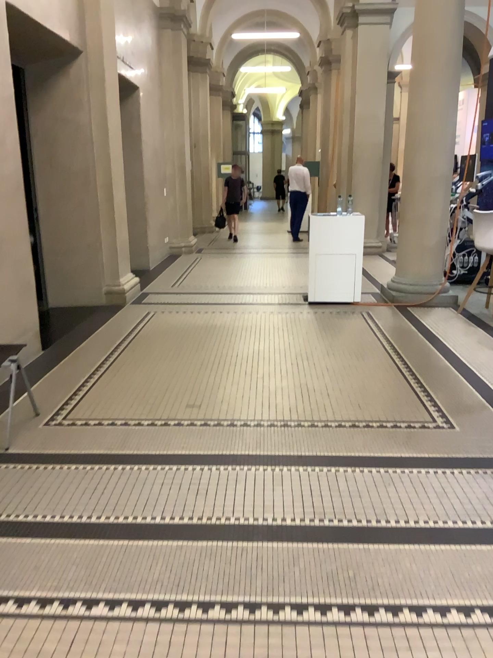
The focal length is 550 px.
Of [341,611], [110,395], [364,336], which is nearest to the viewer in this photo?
[341,611]

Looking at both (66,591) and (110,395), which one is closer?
(66,591)

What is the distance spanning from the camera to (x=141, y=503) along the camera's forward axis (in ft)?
8.18

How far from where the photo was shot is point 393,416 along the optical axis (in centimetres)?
337

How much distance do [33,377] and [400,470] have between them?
274 cm

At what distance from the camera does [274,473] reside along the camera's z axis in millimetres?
2742

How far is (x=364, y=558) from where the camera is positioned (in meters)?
2.12

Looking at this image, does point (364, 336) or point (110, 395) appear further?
point (364, 336)

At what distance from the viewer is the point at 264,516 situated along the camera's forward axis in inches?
94.1

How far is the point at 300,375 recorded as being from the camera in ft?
13.4

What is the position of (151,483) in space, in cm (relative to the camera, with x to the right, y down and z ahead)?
(-45, 78, 266)

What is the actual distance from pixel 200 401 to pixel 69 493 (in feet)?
4.01

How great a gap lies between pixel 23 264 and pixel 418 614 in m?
3.60

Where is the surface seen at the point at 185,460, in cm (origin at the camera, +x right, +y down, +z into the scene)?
(-32, 72, 287)

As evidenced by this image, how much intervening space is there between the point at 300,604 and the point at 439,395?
215cm

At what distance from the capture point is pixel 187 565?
2.09m

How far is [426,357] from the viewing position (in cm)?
444

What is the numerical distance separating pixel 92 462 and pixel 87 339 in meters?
2.30

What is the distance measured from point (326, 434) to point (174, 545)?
1222 millimetres

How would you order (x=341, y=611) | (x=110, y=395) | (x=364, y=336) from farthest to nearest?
(x=364, y=336)
(x=110, y=395)
(x=341, y=611)

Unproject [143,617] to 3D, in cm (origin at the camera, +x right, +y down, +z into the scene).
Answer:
(-34, 99, 184)

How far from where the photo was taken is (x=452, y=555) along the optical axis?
2133 millimetres
